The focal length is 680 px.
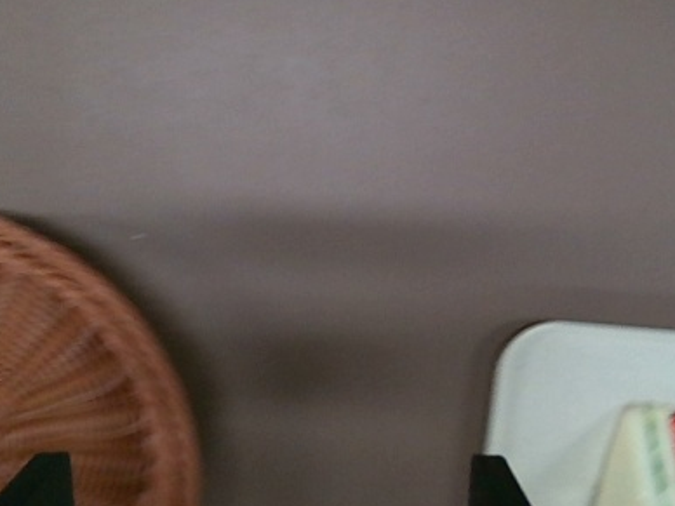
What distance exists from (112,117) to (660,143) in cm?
32.0

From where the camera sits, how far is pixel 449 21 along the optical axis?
1.257 ft

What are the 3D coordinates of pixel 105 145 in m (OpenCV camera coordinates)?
(-0.135, -0.063, 0.389)

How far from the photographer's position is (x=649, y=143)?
0.397 m

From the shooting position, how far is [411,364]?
415 millimetres

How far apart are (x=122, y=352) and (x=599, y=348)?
11.24 inches

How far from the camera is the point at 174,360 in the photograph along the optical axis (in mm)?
410

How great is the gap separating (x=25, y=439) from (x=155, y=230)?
5.93 inches

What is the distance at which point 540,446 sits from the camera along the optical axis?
0.424 meters

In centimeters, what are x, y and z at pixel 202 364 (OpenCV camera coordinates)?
(-8.2, 6.8, 41.1)

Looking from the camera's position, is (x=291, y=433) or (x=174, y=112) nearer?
(x=174, y=112)

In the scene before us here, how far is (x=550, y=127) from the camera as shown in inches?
15.52

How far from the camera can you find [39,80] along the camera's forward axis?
0.382 metres

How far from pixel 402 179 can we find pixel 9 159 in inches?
9.05

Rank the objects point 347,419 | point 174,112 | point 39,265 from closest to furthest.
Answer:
point 39,265 → point 174,112 → point 347,419

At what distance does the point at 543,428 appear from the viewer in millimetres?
422

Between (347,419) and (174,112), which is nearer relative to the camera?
(174,112)

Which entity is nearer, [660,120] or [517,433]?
[660,120]

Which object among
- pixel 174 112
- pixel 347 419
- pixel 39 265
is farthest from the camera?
pixel 347 419

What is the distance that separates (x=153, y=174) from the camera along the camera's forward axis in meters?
0.392

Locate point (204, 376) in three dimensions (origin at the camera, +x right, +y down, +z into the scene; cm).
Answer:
(-8.1, 7.6, 41.2)

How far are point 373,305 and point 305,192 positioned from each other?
0.260ft

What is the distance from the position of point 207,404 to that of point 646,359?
0.889 feet
